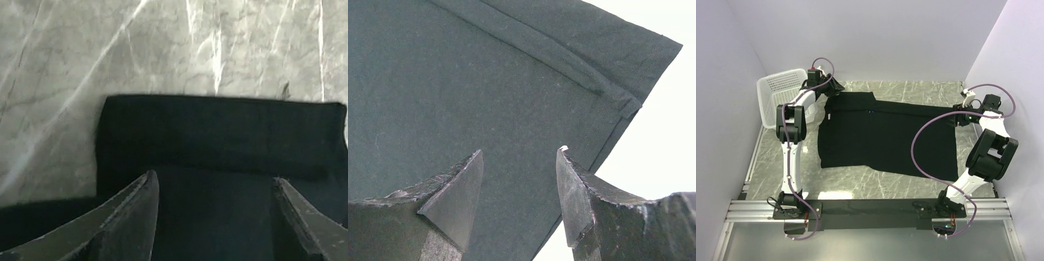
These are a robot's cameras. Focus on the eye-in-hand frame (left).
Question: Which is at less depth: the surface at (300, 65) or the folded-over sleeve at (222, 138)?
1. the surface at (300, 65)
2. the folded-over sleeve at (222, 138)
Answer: 2.

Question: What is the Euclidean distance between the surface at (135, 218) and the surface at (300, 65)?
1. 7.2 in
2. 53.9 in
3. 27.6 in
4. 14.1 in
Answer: 1.

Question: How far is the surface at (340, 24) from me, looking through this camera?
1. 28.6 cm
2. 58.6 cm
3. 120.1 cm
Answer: 1.

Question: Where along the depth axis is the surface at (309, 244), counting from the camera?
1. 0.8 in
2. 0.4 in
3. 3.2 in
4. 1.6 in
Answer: 3.

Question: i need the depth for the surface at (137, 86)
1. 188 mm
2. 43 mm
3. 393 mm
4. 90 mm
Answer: 1.

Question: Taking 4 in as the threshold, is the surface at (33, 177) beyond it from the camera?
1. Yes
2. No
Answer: 1.

